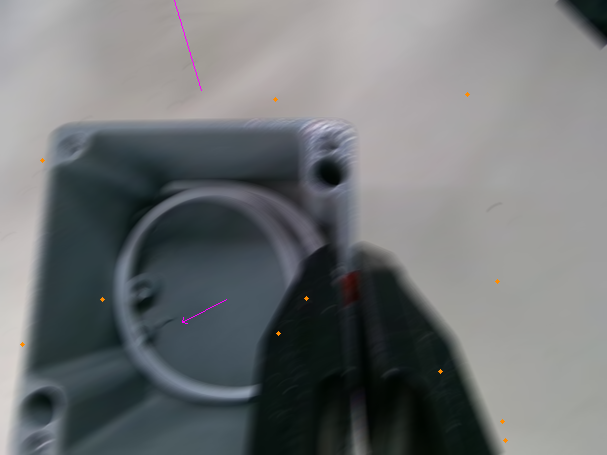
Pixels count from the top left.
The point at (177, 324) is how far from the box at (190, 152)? 5.2 cm.
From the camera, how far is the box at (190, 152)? 9.4 cm.
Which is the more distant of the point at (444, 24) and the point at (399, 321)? The point at (444, 24).
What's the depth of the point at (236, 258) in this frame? 11.4 cm.
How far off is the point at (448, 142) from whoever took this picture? 13.8 cm.
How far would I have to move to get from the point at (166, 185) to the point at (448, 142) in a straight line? 10.1 cm.
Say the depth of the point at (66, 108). 14.7 cm.
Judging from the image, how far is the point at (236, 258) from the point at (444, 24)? 12.6 cm.
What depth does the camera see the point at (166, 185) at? 11.6 cm.
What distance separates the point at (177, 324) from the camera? 11.2 cm.
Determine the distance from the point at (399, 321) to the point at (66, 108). 15.1 cm.
